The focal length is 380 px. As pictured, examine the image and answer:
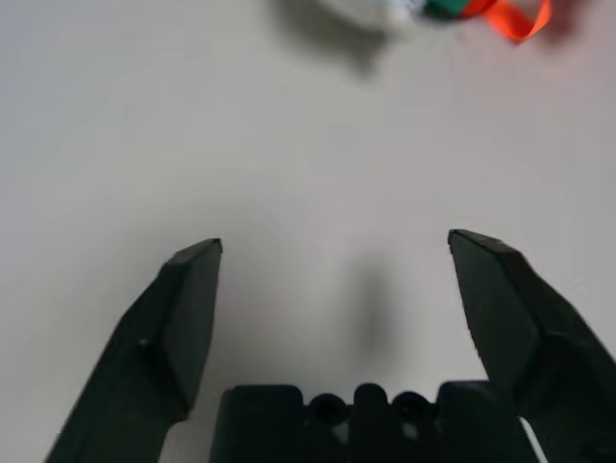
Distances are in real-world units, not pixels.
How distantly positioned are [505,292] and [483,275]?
12mm

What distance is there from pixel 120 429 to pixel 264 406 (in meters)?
0.024

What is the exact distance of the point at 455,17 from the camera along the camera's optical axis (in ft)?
0.824

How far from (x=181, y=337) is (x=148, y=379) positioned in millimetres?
12

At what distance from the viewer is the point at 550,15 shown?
25.9 centimetres

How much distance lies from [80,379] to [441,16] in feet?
0.935

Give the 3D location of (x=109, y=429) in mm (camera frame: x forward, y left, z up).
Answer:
(61, 32, -32)

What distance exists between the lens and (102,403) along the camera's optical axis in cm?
6.1

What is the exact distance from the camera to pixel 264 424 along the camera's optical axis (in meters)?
0.064

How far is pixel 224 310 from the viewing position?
166 millimetres

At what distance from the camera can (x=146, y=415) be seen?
0.073 m

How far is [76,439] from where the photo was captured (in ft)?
0.182

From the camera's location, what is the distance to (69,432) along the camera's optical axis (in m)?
0.057

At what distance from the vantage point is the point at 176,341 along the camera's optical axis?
8.1 cm

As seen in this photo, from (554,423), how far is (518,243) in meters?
0.137

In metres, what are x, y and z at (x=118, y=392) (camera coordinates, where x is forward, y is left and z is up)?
(0.064, 0.032, -0.027)

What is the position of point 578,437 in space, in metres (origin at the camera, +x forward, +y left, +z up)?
(0.066, -0.047, -0.036)
